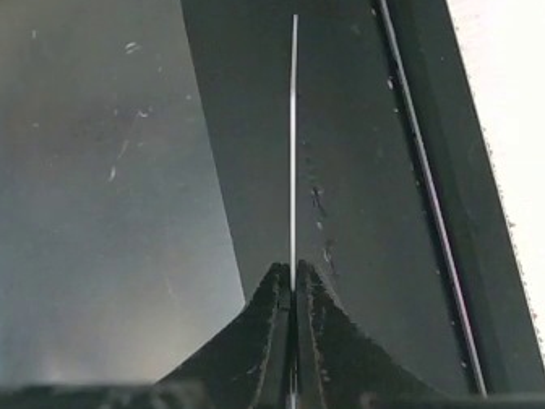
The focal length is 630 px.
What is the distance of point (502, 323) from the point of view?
0.310m

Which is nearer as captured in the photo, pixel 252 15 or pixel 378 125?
pixel 378 125

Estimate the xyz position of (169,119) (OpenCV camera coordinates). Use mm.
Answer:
(-69, -57, 427)

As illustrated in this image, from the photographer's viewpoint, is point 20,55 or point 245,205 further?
point 20,55

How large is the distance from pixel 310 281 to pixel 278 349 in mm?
38

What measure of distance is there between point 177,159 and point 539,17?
0.239m

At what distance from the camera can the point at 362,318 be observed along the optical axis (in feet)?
1.147

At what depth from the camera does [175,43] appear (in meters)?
0.421

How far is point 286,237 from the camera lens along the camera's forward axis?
1.240 feet

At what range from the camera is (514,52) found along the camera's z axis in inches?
11.76

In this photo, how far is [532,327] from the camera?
0.987ft

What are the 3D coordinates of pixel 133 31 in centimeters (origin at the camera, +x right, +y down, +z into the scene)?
(-9.6, -12.0, 44.3)

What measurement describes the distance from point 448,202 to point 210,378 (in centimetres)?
26.2

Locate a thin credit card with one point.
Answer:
[296, 130]

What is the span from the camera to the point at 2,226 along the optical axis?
548 millimetres

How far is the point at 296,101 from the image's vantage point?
36.8 centimetres

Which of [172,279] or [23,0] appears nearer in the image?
[172,279]

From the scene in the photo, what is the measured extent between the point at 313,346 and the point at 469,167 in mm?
244
